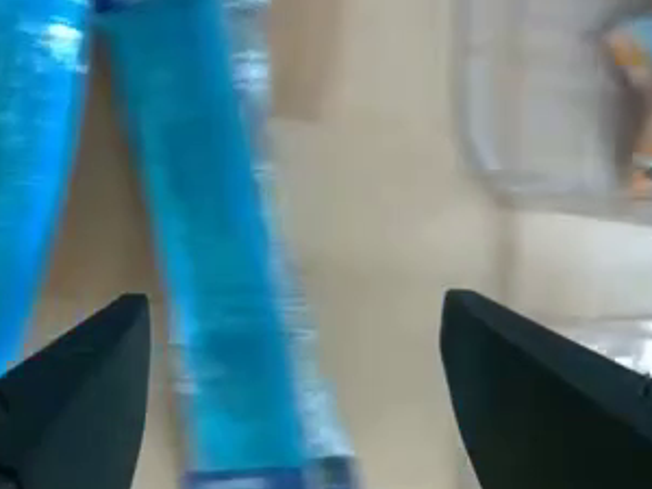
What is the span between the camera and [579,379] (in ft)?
0.258

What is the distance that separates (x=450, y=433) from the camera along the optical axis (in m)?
0.199

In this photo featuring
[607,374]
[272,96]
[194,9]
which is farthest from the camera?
[272,96]

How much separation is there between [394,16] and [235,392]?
10.4 cm

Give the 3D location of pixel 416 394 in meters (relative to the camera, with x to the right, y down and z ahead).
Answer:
(0.023, 0.040, 0.194)

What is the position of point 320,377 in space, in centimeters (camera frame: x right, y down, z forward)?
(-0.2, 3.3, 18.2)

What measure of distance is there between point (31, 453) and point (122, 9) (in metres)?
0.112

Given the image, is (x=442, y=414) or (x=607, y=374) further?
(x=442, y=414)

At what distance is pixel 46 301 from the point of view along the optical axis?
0.153 m

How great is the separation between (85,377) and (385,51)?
13.4cm

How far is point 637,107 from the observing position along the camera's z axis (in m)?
0.219

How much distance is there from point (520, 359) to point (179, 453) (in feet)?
0.350

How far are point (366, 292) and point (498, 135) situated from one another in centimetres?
5.8

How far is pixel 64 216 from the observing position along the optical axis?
153mm

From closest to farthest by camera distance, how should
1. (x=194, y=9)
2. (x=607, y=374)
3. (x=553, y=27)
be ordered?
(x=607, y=374), (x=194, y=9), (x=553, y=27)

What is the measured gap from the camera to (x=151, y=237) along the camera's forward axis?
6.38 inches

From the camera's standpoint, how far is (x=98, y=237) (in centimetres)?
15.7

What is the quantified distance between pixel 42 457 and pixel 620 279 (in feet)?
0.641

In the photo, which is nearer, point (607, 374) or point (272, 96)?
point (607, 374)

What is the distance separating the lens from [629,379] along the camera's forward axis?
8.0 centimetres

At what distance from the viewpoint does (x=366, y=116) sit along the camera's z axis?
183 mm

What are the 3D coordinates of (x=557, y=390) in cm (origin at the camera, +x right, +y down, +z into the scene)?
(2.4, 1.5, 7.8)

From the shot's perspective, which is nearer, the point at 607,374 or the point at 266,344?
the point at 607,374
